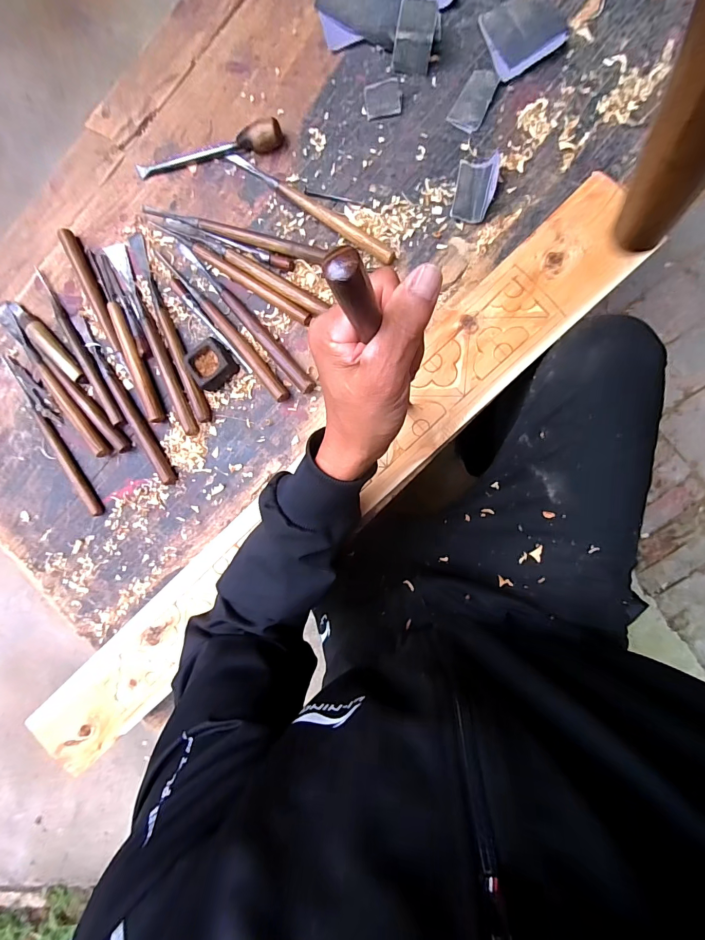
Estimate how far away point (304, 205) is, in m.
0.437
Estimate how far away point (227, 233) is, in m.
0.453
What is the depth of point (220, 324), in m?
0.457
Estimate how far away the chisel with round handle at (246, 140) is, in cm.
45.9
